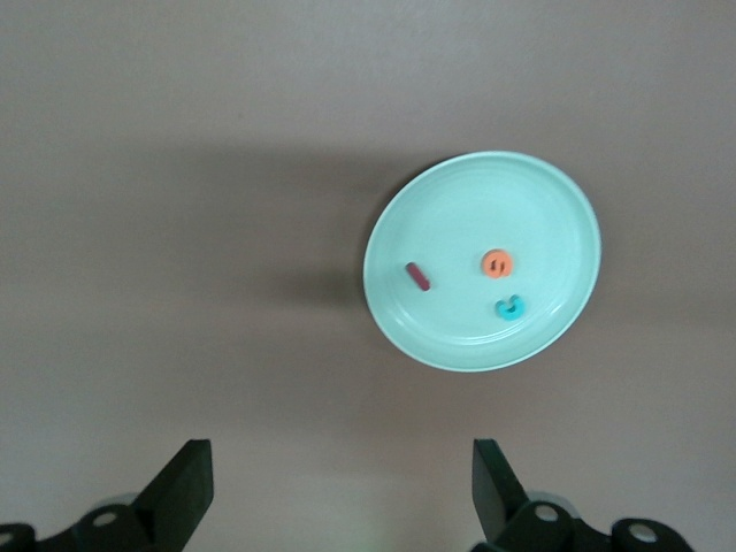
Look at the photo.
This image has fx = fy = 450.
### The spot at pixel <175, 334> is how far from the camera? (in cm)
41.5 cm

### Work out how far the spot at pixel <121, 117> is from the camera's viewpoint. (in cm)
33.9 cm

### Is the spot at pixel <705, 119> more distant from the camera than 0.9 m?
No

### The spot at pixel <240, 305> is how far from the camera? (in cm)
40.6 cm

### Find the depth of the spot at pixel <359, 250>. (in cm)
38.8 cm

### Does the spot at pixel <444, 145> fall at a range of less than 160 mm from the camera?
No

